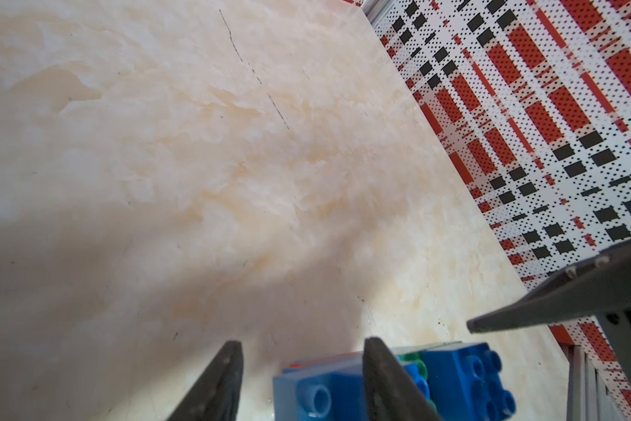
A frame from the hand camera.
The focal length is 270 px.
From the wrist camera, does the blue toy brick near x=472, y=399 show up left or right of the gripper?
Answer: Right
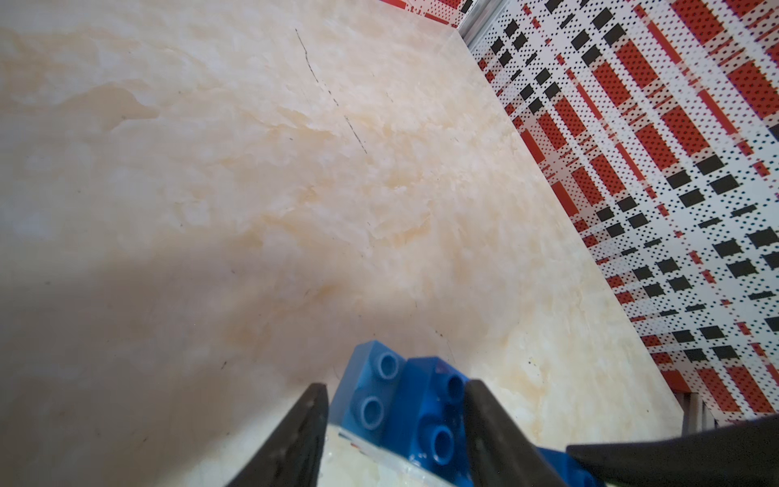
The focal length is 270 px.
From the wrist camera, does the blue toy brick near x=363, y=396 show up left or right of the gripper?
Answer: Left
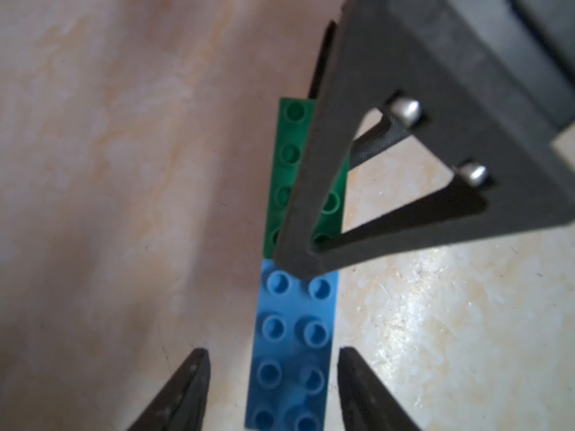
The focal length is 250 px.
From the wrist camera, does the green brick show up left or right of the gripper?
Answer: Right
